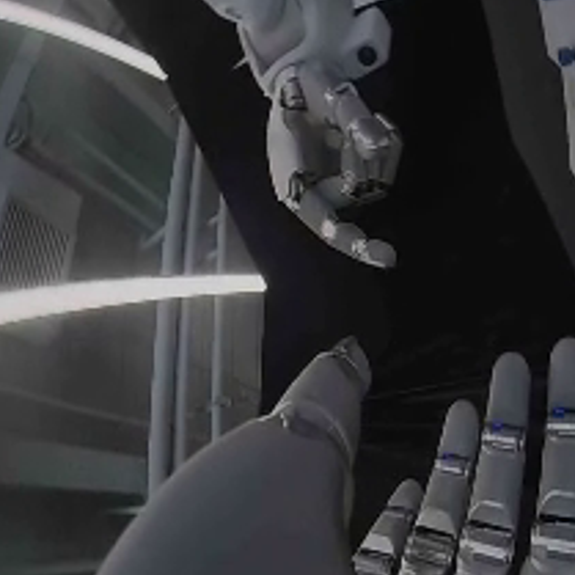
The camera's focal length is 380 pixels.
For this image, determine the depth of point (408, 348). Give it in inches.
47.3 in.
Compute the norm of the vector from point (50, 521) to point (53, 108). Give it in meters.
2.512 m.
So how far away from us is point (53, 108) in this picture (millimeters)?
2699 mm.
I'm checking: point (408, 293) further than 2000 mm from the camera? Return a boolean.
False
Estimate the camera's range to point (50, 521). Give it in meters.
1.847 m.
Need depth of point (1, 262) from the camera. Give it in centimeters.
209.1 cm.
